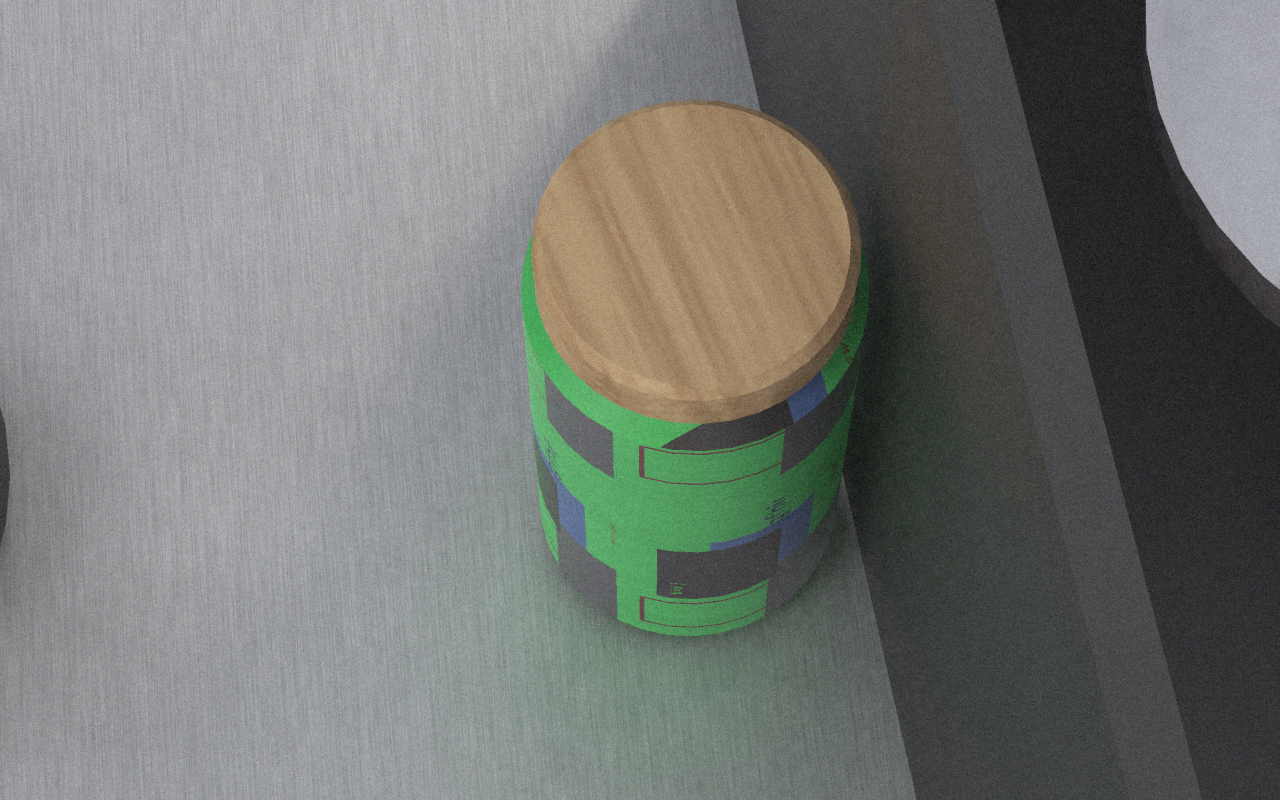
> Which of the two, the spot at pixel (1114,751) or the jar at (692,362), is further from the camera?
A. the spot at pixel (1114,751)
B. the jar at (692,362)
B.
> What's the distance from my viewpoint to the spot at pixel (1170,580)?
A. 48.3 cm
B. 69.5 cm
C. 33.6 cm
B.
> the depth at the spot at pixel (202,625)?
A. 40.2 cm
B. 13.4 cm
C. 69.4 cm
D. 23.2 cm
C.
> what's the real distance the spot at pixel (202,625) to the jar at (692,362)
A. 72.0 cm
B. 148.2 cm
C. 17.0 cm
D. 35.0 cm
C.
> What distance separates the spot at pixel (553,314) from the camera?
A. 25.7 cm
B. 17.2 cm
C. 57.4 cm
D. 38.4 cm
C.
